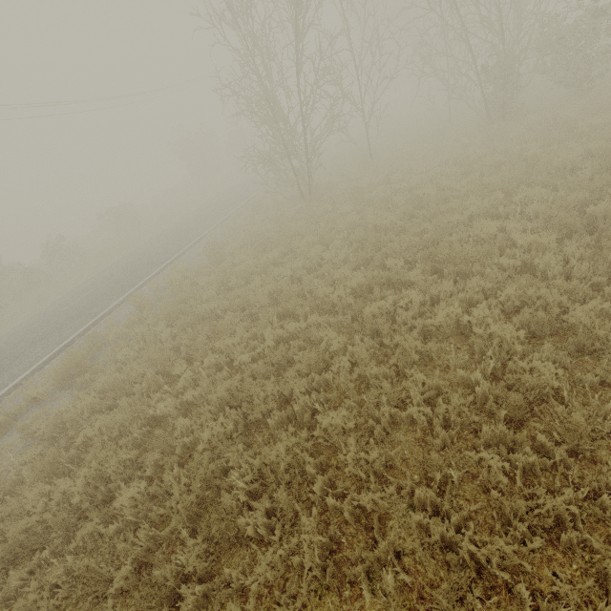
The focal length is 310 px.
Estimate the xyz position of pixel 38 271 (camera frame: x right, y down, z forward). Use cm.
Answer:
(-1827, -232, 2092)

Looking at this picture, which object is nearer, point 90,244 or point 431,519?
point 431,519

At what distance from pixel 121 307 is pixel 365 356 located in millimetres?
11244

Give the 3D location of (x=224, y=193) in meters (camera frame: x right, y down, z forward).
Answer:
(-7.50, -10.43, 28.41)

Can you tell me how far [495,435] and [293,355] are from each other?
3.72 meters

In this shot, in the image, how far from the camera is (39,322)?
45.9 feet

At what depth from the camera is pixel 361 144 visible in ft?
76.1

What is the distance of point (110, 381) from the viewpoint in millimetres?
6953

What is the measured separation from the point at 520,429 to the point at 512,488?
0.79 metres

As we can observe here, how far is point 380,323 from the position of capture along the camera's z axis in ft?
19.6

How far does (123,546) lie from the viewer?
4023mm

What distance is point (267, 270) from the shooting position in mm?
10375

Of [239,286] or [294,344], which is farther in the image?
[239,286]

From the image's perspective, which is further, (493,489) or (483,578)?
(493,489)

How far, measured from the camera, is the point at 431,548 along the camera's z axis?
3.23 m

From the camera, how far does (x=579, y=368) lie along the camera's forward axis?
423 cm

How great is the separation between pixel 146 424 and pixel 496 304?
7168mm

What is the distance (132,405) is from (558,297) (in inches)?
310

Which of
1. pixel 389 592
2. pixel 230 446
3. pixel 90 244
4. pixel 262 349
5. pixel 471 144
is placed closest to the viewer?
pixel 389 592

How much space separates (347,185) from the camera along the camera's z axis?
13852mm

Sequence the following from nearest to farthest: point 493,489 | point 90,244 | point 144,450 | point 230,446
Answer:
point 493,489, point 230,446, point 144,450, point 90,244

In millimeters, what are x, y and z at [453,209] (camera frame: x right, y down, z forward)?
(4267, -2758, 8781)
